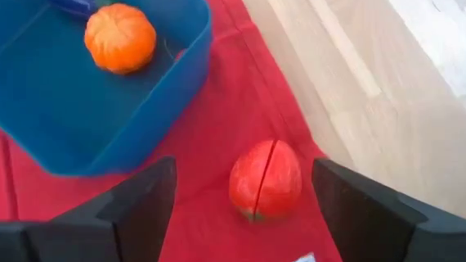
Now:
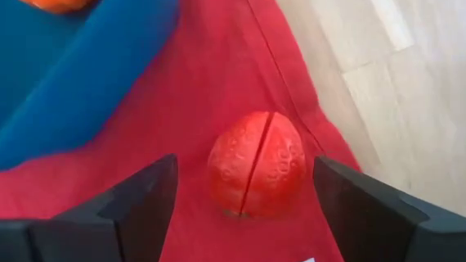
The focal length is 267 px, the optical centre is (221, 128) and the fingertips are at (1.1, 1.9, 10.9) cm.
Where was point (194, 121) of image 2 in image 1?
[217, 150]
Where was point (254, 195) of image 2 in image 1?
[263, 198]
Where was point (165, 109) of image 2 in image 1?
[196, 142]
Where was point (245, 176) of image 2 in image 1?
[256, 186]
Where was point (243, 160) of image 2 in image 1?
[254, 173]
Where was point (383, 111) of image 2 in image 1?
[362, 144]
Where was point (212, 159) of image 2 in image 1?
[231, 177]
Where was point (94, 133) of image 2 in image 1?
[144, 159]
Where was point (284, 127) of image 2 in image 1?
[285, 150]
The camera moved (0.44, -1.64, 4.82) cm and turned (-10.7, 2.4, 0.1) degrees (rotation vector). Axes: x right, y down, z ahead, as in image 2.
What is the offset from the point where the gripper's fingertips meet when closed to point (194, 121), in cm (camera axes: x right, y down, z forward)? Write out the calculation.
Match in image 1: (217, 150)
Lens distortion: small
Without the rotation = (217, 150) rotated by (10.7, -2.4, -0.1) degrees = (206, 100)
Parallax in y = 100 - 121 = -21 px
Pixels from centre = 100 - 128 = -28 px
Depth = (focal length * move down - pixels from centre * move ahead) / parallax = (267 * (-1.64) - (-28) * 4.82) / (-21) = (-437.88 - (-134.96)) / (-21) = -302.92 / (-21) = 14.4 cm
Right of the camera = (x - centre x) * depth / focal length = (194 - 221) * 14.4 / 267 = -1.5 cm
Down from the camera = (y - centre y) * depth / focal length = (121 - 128) * 14.4 / 267 = -0.4 cm
From the fingertips = (right, down, depth) - fingertips = (-1.5, -0.4, 14.4) - (1.1, 1.9, 10.9) = (-2.6, -2.3, 3.5) cm
If I closed now, would that point be between the fingertips? no
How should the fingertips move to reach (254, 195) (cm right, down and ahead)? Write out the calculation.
Match in image 1: (263, 198)
Lens distortion: small
Without the rotation = (263, 198) rotated by (10.7, -2.4, -0.1) degrees = (251, 146)
Parallax in y = 146 - 195 = -49 px
Pixels from centre = 146 - 128 = 18 px
Depth = (focal length * move down - pixels from centre * move ahead) / parallax = (267 * (-1.64) - 18 * 4.82) / (-49) = (-437.88 - 86.76) / (-49) = -524.64 / (-49) = 10.7 cm
Right of the camera = (x - centre x) * depth / focal length = (254 - 221) * 10.7 / 267 = 1.3 cm
Down from the camera = (y - centre y) * depth / focal length = (195 - 128) * 10.7 / 267 = 2.7 cm
From the fingertips = (right, down, depth) - fingertips = (1.3, 2.7, 10.7) - (1.1, 1.9, 10.9) = (0.2, 0.8, -0.2) cm
If I closed now, would that point be between the fingertips? yes
